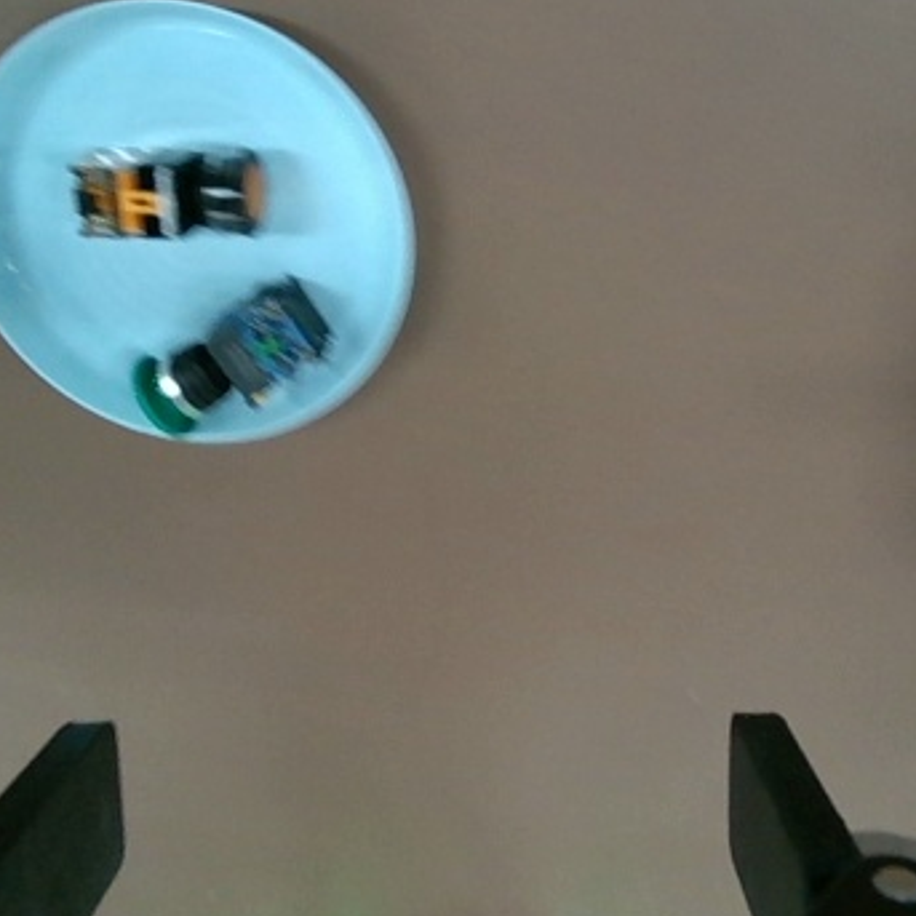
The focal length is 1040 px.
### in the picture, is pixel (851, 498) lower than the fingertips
no

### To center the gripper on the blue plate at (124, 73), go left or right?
left

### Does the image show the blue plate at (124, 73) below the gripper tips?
no

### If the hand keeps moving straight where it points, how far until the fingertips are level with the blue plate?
about 25.8 centimetres

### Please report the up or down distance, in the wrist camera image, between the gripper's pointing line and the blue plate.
up: 14.8 centimetres

